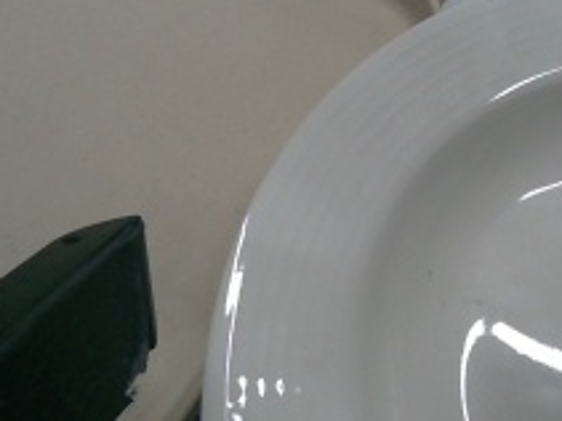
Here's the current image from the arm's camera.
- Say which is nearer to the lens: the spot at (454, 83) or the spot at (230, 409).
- The spot at (230, 409).
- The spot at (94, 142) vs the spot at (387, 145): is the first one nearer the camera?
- No.
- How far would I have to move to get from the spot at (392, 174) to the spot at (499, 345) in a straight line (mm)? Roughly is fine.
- Roughly 49 millimeters.
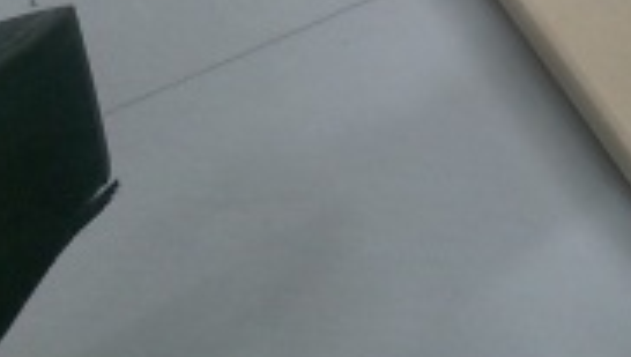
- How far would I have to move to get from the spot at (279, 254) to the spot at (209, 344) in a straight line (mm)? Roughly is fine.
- Roughly 21 millimeters.
